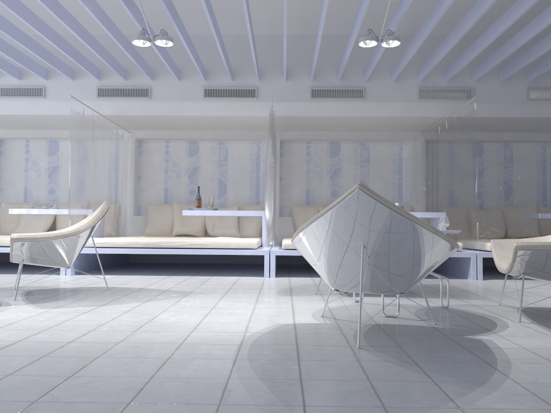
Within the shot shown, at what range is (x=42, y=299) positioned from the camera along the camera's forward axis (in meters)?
3.48

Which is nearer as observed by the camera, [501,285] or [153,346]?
[153,346]

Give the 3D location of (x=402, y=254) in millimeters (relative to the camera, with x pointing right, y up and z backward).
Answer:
(616, -230, -2308)

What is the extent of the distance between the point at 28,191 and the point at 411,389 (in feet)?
24.0

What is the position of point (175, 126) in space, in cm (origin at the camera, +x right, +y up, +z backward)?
(-145, 117, -692)

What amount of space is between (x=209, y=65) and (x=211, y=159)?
1.62 m

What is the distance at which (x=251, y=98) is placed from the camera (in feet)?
20.4

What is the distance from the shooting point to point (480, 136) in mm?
7173

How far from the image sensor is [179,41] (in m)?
6.29

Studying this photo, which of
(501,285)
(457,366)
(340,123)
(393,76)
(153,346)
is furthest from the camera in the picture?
(340,123)

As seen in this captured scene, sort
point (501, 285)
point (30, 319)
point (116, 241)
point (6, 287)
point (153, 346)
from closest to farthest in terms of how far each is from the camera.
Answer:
1. point (153, 346)
2. point (30, 319)
3. point (6, 287)
4. point (501, 285)
5. point (116, 241)

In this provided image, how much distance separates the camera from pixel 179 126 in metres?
6.92

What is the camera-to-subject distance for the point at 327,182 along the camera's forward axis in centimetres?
738

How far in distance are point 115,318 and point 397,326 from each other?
5.34ft

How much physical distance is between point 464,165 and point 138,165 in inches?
186

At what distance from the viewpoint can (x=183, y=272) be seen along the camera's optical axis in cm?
568

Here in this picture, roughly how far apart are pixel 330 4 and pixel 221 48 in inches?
53.7

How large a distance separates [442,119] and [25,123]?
581cm

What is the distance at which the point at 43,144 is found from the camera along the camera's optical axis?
7.48 m

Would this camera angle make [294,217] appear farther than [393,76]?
Yes

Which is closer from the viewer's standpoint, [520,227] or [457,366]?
[457,366]

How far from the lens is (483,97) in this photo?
6.19 meters

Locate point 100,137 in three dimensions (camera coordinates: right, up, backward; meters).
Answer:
(-2.23, 0.87, -6.09)
